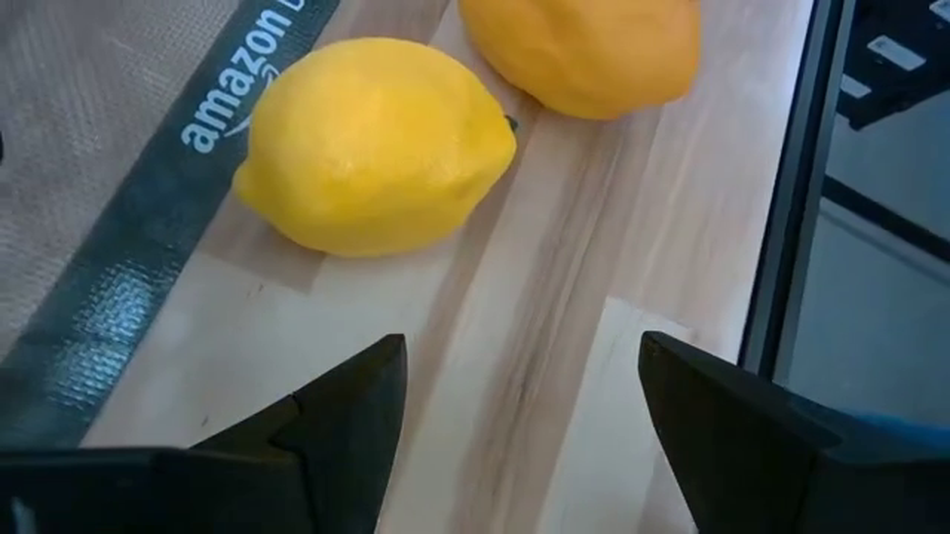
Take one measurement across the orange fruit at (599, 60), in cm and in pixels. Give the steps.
True span ≈ 6.4 cm
Opposite edges: (486, 60), (699, 60)
Apparent span = 699 - 486 = 213 px
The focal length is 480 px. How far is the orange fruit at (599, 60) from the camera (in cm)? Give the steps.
Depth = focal length × true span / apparent span = 480 × 6.4 / 213 = 14.4 cm
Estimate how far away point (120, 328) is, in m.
0.124
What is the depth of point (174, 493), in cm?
3.8
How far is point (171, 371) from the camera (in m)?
0.125
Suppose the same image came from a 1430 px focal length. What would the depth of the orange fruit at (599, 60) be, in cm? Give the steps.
Depth = focal length × true span / apparent span = 1430 × 6.4 / 213 = 43.0 cm
